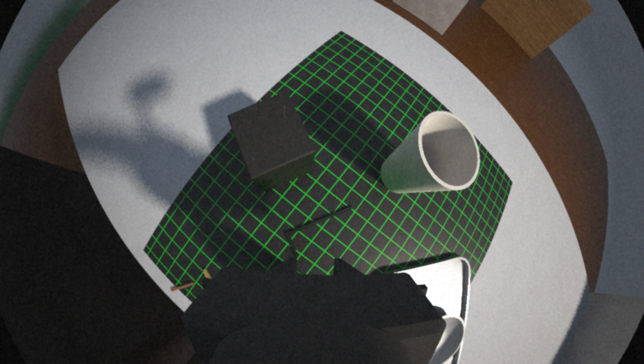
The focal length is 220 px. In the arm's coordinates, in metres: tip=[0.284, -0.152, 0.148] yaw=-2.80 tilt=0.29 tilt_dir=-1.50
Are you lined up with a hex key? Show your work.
Hex key: at (310, 224)
Spot straight below the gripper: (310, 250)
Offset right in the image ≈ -0.001 m
Offset up in the image ≈ 0.029 m
Image right, in the arm's axes = (cos(yaw), sin(yaw)) = (cos(-2.80), sin(-2.80)) = (-0.942, -0.335)
Image up, in the arm's axes = (-sin(yaw), cos(yaw)) = (0.335, -0.942)
Move = offset right × image right + offset up × image up = -0.001 × (-0.942, -0.335) + 0.029 × (0.335, -0.942) = (0.011, -0.027) m
Target = tip + move = (0.284, -0.152) + (0.011, -0.027) = (0.295, -0.179) m
Distance to move = √(0.011² + (-0.027)²) = 0.029 m
Lined up (within 0.02 m)? 0.029 ≥ 0.02, so no
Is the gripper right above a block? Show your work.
Block: at (273, 142)
Spot straight below the gripper: (310, 250)
Offset right in the image ≈ -0.036 m
Offset up in the image ≈ 0.091 m
Image right, in the arm's axes = (cos(yaw), sin(yaw)) = (cos(-2.80), sin(-2.80)) = (-0.942, -0.335)
Image up, in the arm's axes = (-sin(yaw), cos(yaw)) = (0.335, -0.942)
Move = offset right × image right + offset up × image up = -0.036 × (-0.942, -0.335) + 0.091 × (0.335, -0.942) = (0.064, -0.074) m
Target = tip + move = (0.284, -0.152) + (0.064, -0.074) = (0.348, -0.226) m
Distance to move = √(0.064² + (-0.074)²) = 0.098 m
Lined up (within 0.02 m)? 0.098 ≥ 0.02, so no
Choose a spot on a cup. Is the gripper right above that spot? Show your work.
Cup: at (441, 154)
Spot straight below the gripper: (310, 250)
Offset right in the image ≈ 0.125 m
Offset up in the image ≈ 0.100 m
Image right, in the arm's axes = (cos(yaw), sin(yaw)) = (cos(-2.80), sin(-2.80)) = (-0.942, -0.335)
Image up, in the arm's axes = (-sin(yaw), cos(yaw)) = (0.335, -0.942)
Move = offset right × image right + offset up × image up = 0.125 × (-0.942, -0.335) + 0.100 × (0.335, -0.942) = (-0.084, -0.136) m
Target = tip + move = (0.284, -0.152) + (-0.084, -0.136) = (0.200, -0.288) m
Distance to move = √((-0.084)² + (-0.136)²) = 0.160 m
Lined up (within 0.02 m)? 0.160 ≥ 0.02, so no
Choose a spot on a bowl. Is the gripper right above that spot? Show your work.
Bowl: at (449, 339)
Spot straight below the gripper: (310, 250)
Offset right in the image ≈ 0.197 m
Offset up in the image ≈ -0.141 m
Image right, in the arm's axes = (cos(yaw), sin(yaw)) = (cos(-2.80), sin(-2.80)) = (-0.942, -0.335)
Image up, in the arm's axes = (-sin(yaw), cos(yaw)) = (0.335, -0.942)
Move = offset right × image right + offset up × image up = 0.197 × (-0.942, -0.335) + (-0.141) × (0.335, -0.942) = (-0.233, 0.067) m
Target = tip + move = (0.284, -0.152) + (-0.233, 0.067) = (0.051, -0.085) m
Distance to move = √((-0.233)² + 0.067²) = 0.242 m
Lined up (within 0.02 m)? 0.242 ≥ 0.02, so no
